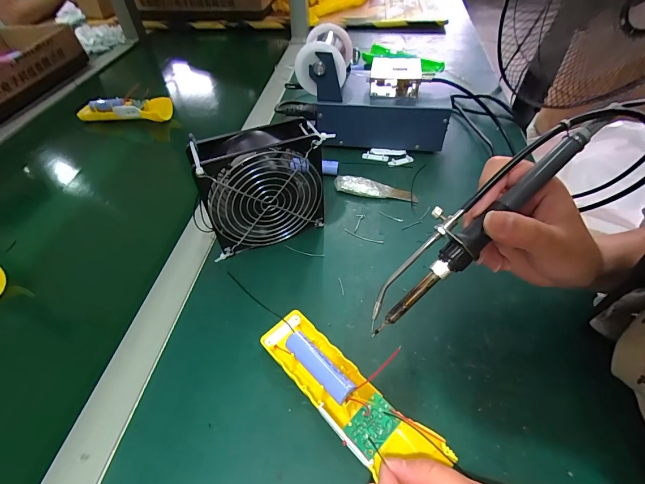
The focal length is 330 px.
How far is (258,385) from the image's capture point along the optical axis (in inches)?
11.02

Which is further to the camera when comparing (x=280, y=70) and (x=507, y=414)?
(x=280, y=70)

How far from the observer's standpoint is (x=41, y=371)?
679 mm

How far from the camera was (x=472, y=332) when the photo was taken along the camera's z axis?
0.300 metres

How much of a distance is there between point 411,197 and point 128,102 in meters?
0.503

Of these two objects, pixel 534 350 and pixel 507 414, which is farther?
pixel 534 350

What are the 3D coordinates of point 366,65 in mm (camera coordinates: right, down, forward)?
(92, -368, 692)

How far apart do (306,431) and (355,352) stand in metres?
0.077

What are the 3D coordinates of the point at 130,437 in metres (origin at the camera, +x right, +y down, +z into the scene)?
(-0.148, 0.151, 0.256)

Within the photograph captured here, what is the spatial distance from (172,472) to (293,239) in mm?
235

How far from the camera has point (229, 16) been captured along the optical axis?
873 mm

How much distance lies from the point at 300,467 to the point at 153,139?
579 millimetres

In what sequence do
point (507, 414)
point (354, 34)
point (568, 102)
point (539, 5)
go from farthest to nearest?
point (354, 34) > point (568, 102) > point (539, 5) > point (507, 414)

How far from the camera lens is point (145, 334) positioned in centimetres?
31.5

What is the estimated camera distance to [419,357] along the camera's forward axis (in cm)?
29.0

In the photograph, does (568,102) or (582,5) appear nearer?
(582,5)

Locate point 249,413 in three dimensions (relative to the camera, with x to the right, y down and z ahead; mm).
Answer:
(-58, 137, 266)

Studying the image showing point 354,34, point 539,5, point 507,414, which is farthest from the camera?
point 354,34

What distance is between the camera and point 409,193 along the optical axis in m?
0.425

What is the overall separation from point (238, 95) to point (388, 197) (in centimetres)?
84.5

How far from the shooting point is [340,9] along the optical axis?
922 millimetres

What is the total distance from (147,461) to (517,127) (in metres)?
0.603

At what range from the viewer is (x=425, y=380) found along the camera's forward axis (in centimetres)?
27.8
